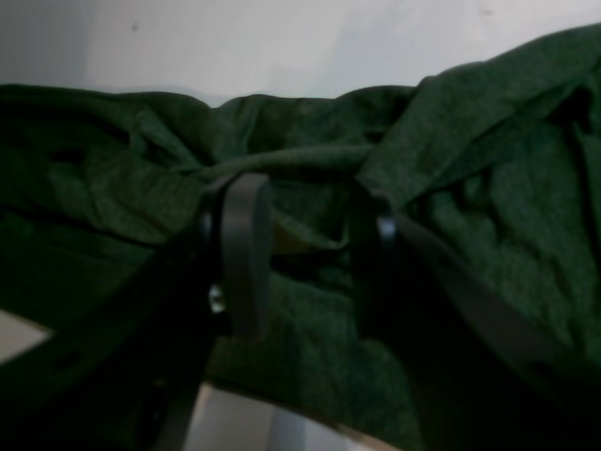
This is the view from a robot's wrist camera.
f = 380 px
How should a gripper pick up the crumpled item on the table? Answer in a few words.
Pinch a raised fold, then lift

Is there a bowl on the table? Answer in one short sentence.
No, there is no bowl on the table.

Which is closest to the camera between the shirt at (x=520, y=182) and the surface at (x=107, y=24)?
the shirt at (x=520, y=182)

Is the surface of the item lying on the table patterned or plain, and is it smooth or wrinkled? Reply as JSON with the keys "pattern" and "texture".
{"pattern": "plain", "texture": "wrinkled"}

